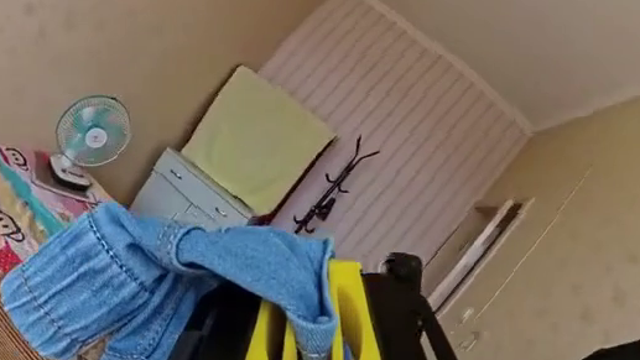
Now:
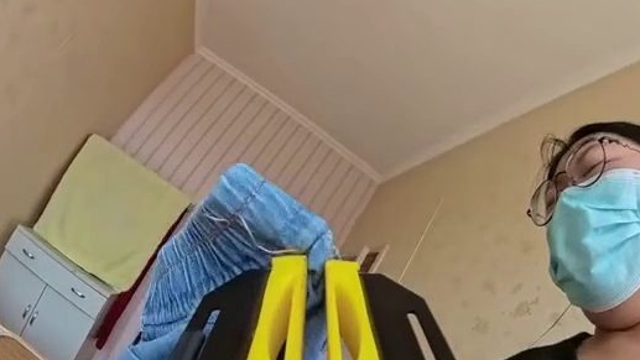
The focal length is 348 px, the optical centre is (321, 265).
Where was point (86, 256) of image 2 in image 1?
[230, 179]
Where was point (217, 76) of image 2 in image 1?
[364, 12]
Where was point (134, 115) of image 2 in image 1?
[280, 49]
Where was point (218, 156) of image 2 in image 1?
[365, 90]
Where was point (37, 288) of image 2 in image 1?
[182, 205]
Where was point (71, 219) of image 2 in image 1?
[217, 144]
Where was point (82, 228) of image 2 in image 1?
[227, 153]
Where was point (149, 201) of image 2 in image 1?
[294, 131]
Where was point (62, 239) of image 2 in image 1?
[208, 162]
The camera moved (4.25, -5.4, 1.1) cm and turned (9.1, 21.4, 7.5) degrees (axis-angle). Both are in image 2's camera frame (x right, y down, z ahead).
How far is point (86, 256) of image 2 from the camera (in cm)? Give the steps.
Same point in image 1: (230, 179)
Lens distortion: too large to triangulate
Depth by eye: about 237.5 cm
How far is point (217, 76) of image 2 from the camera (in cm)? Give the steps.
Same point in image 1: (364, 12)
Lens distortion: too large to triangulate
Depth by eye: about 328.1 cm
